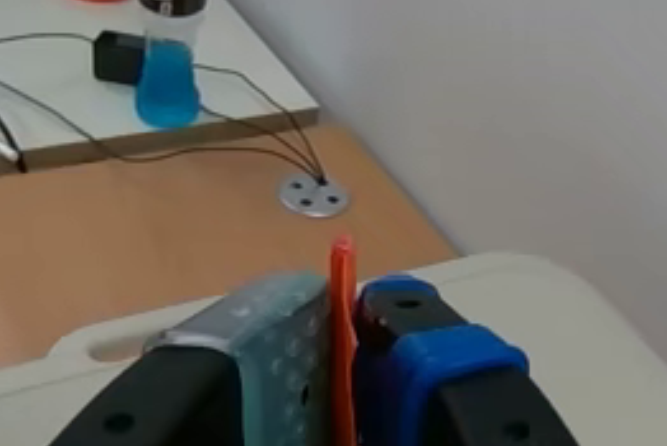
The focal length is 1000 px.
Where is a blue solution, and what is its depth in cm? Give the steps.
Location: (164, 98)
Opposite edges: (168, 42), (168, 126)
Span in pixels = 126 - 42 = 84 px
True span ~ 8.9 cm
Depth = focal length * true span / span in pixels = 1000 * 8.9 / 84 = 106.0 cm
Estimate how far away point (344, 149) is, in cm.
112.6
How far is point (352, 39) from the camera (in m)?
1.11
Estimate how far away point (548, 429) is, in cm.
9.1
